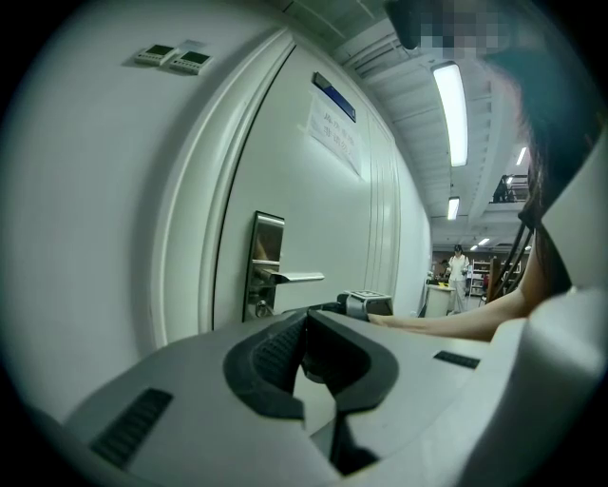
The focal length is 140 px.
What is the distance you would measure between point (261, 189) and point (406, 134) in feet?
6.116

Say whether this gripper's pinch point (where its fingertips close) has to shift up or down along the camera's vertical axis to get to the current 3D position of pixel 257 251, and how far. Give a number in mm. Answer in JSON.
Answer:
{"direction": "up", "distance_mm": 36}

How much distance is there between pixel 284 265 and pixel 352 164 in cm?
46.0

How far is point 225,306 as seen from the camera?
0.777 feet

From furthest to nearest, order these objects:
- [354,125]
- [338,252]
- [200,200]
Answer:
[354,125], [338,252], [200,200]

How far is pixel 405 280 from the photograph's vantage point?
1050 mm

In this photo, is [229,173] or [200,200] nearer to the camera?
[200,200]

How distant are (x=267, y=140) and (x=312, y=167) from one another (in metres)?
0.138

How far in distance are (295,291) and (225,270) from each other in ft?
0.569

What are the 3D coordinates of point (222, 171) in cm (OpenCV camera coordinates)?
(-15.0, -13.1, 22.7)

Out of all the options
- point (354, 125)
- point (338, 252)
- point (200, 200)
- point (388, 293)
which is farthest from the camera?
point (388, 293)

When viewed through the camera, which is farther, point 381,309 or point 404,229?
point 404,229

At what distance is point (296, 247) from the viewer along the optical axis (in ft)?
1.116

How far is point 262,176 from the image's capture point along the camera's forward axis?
0.917ft

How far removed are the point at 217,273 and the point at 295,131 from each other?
1.276ft

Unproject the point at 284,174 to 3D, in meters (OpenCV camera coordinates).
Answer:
(-0.046, -0.158, 0.313)

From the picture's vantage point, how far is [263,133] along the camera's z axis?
27.3 cm

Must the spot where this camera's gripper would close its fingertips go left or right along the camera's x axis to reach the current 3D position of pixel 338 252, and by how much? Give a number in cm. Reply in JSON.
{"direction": "right", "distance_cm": 10.0}

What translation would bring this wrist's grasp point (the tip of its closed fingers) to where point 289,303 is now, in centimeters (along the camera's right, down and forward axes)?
(-4.4, 9.5, 21.9)

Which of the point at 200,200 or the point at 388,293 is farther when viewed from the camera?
the point at 388,293

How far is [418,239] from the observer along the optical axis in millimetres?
1464

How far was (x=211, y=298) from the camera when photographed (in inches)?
8.71

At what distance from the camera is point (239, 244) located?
255 millimetres

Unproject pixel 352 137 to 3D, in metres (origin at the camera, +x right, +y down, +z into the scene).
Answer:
(0.204, -0.442, 0.506)

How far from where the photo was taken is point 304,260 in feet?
1.169

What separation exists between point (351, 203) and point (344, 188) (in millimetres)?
58

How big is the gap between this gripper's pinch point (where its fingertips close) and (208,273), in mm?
206
